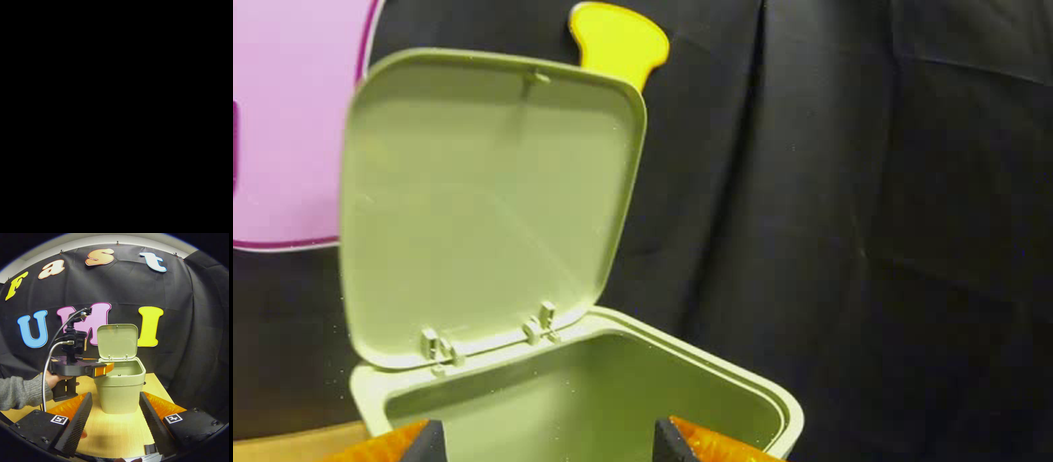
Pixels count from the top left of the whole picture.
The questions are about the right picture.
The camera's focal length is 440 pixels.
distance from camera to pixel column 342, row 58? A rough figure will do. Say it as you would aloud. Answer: Two hundred thirty millimetres.
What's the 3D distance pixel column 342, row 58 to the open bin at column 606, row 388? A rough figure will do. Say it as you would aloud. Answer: Three hundred forty-five millimetres.
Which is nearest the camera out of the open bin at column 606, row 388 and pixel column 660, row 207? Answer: The open bin at column 606, row 388.
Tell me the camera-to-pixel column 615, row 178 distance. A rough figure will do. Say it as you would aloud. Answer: Two hundred seventy-seven millimetres.
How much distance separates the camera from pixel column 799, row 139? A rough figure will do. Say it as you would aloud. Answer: Seven hundred sixty-five millimetres.
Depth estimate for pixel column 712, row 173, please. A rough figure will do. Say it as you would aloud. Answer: Seven hundred fifty millimetres.
